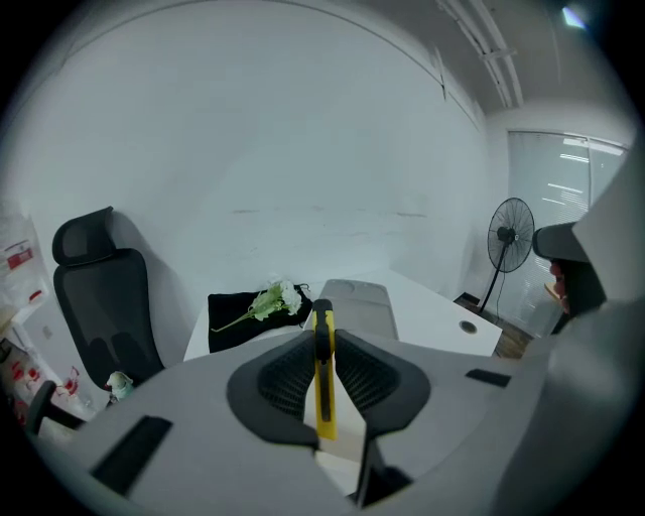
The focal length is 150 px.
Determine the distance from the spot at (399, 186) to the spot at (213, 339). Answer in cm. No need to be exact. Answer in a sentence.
The spot at (399, 186) and the spot at (213, 339) sit about 96cm from each other.
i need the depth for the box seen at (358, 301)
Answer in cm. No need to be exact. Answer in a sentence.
The camera sees the box seen at (358, 301) at a depth of 40cm.
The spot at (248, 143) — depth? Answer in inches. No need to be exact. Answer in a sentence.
The range from the camera to the spot at (248, 143) is 15in.
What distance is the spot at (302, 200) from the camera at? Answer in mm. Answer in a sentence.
The z-distance from the camera to the spot at (302, 200) is 526mm.
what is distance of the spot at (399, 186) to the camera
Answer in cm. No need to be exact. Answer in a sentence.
Looking through the camera, the spot at (399, 186) is about 68cm away.
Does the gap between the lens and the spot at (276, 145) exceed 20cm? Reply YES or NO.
YES
